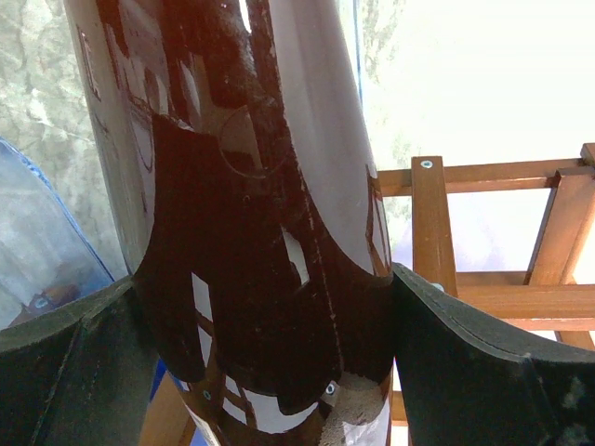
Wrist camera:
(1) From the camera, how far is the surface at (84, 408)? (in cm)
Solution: 8.3
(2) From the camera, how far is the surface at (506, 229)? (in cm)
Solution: 37.2
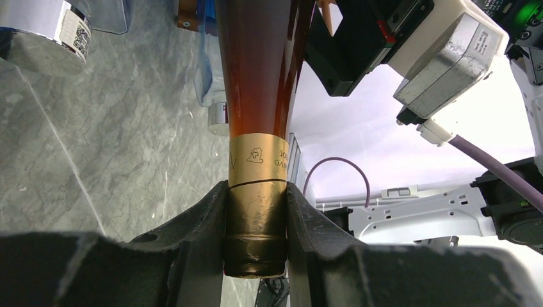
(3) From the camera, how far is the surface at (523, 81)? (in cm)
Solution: 25.2
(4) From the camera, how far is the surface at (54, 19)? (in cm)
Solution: 11.1
